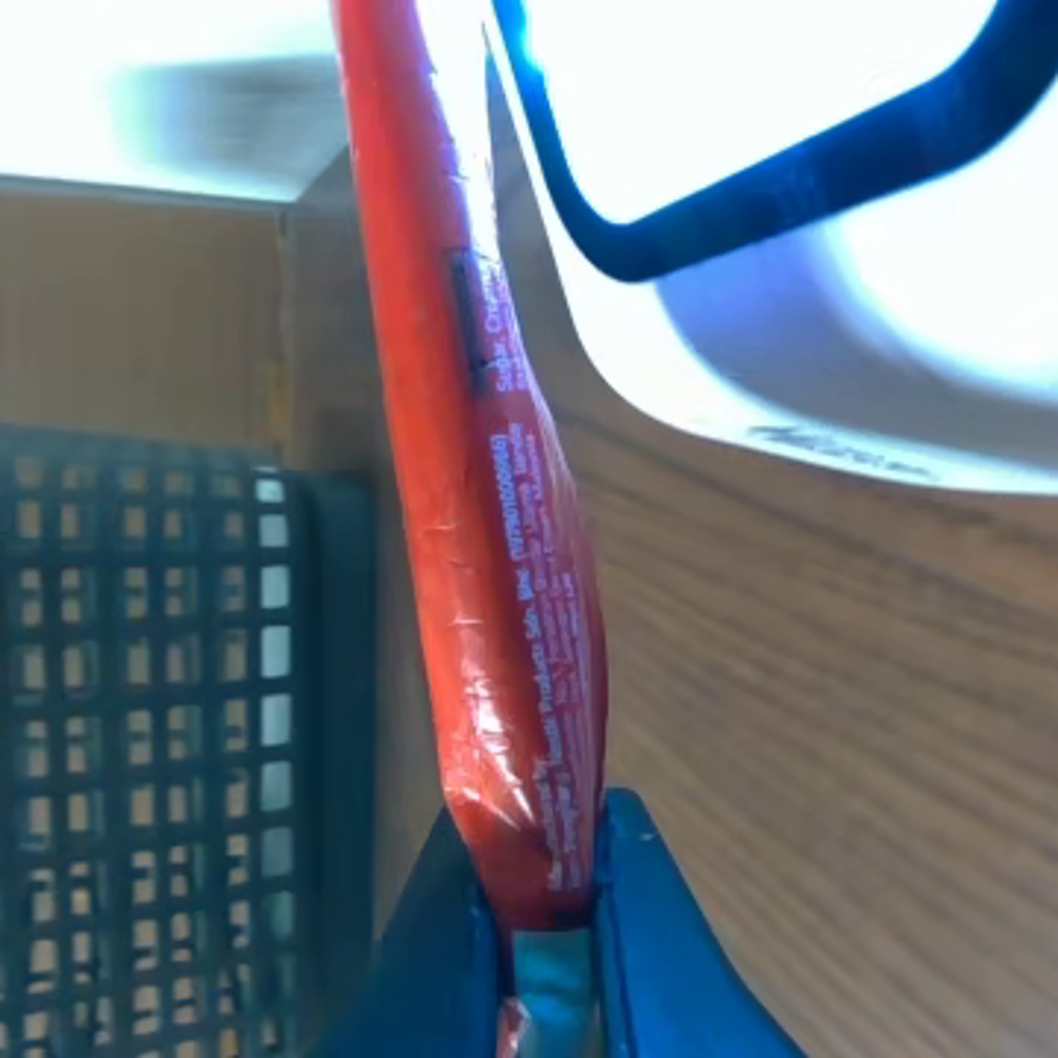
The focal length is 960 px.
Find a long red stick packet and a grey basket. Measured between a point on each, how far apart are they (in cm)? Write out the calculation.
Long red stick packet: at (489, 498), depth: about 7.6 cm
Grey basket: at (39, 618), depth: about 43.4 cm
Offset in the image plane: about 22.3 cm
Depth offset = 43.4 - 7.6 = 35.8 cm
Straight-line distance = sqrt(offset in the image plane^2 + depth offset^2) = sqrt(22.3^2 + 35.8^2) = 42.2 cm
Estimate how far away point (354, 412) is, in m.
0.551
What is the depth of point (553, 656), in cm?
7.7
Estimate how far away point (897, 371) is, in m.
0.077
